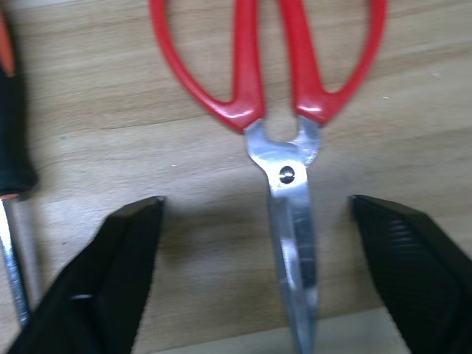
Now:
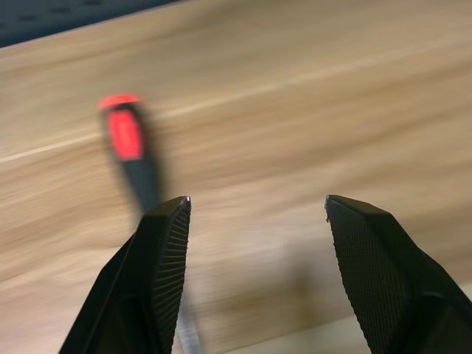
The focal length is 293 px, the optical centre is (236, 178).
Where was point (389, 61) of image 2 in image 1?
out of view
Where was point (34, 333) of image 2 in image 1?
out of view
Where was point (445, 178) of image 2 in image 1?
[416, 152]
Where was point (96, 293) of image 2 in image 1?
on the gripper
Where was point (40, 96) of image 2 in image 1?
out of view
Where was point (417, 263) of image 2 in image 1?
on the gripper
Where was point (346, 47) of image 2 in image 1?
out of view
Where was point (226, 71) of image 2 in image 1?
out of view
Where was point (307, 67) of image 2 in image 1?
out of view
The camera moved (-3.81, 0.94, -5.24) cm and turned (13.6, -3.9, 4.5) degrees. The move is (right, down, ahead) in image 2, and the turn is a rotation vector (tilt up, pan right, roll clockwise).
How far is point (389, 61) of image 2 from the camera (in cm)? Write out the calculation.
Same point in image 1: out of view, so can't triangulate
Estimated depth ≈ 18.4 cm
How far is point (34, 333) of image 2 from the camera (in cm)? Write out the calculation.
Same point in image 1: out of view, so can't triangulate
Estimated depth ≈ 14.9 cm
